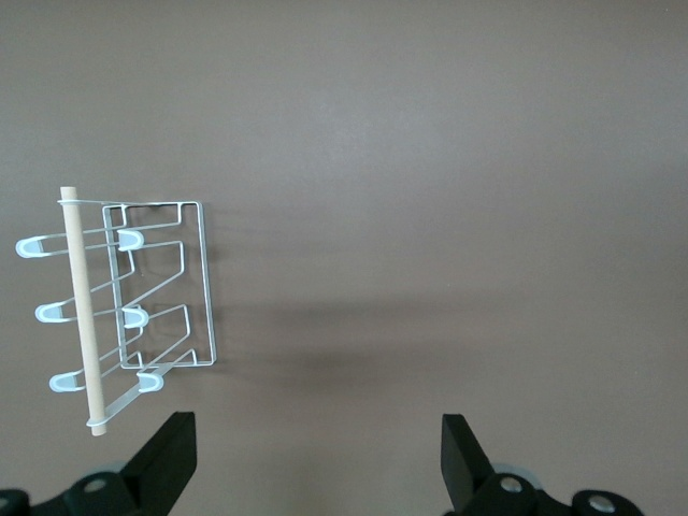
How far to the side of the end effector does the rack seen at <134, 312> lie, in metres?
Left 0.207 metres.
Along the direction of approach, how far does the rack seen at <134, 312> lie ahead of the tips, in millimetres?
About 258 millimetres.
